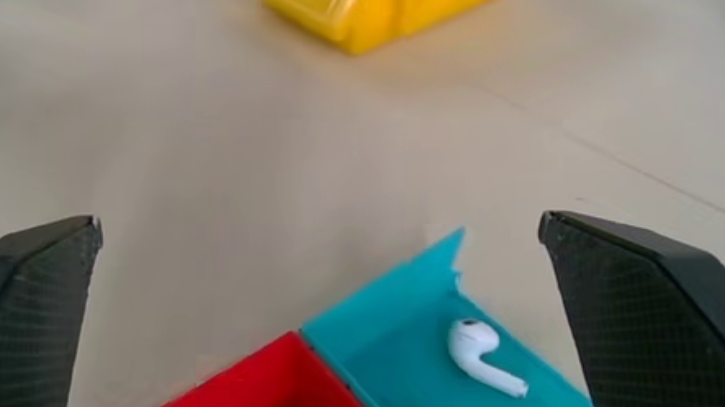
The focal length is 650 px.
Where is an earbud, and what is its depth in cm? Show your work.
Location: (473, 337)
Opposite edges: (460, 321), (501, 391)
Span in pixels = √((501 − 460)² + (391 − 321)²) = 81 px
Physical span ≈ 2.7 cm
Distance = focal length × physical span / span in pixels = 650 × 2.7 / 81 = 21.7 cm
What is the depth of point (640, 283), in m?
0.075
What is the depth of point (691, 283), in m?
0.070
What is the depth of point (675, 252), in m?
0.075
